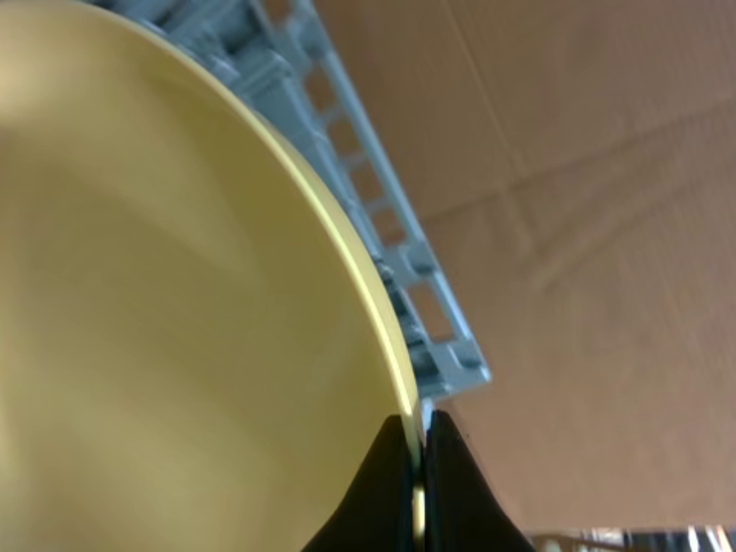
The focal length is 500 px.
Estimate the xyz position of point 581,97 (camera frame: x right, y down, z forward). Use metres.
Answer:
(0.171, -0.143, 0.383)

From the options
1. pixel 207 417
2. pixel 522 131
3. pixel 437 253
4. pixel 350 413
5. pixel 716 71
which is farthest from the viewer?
pixel 437 253

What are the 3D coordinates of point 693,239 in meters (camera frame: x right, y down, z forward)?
(0.267, -0.029, 0.385)

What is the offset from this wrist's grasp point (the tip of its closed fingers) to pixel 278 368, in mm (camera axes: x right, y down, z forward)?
(-32, -9, 46)

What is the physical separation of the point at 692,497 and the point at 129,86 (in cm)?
59.7

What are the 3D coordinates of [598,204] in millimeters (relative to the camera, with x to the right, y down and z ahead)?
(198, -61, 410)

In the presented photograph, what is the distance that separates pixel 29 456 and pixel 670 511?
578mm

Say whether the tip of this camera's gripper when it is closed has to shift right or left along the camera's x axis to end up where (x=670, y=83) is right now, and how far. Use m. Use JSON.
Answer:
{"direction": "right", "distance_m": 0.219}

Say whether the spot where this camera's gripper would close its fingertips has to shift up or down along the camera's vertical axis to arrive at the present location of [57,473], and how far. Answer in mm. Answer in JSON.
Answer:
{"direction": "down", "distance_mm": 30}

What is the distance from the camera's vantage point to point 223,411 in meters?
0.151

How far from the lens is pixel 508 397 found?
0.534m

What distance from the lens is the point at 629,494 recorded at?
0.517m

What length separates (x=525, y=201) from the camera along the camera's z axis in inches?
17.28

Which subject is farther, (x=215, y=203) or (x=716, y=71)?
(x=716, y=71)

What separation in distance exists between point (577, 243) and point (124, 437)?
384mm

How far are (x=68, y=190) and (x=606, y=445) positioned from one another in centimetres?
52.9

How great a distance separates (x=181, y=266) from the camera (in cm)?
14.5

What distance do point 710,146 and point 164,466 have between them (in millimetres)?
408

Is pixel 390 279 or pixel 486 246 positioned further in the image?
pixel 486 246

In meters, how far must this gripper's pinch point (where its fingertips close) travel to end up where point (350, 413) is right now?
0.038

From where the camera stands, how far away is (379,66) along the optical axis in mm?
447

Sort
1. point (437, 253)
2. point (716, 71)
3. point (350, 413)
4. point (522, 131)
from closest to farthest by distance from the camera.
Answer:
point (350, 413), point (716, 71), point (522, 131), point (437, 253)

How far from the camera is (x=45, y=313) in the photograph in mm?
164

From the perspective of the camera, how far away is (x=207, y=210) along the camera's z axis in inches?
5.41

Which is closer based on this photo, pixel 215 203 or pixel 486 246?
pixel 215 203

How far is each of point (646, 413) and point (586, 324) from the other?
0.111 m

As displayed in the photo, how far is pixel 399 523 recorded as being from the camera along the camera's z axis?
0.061 meters
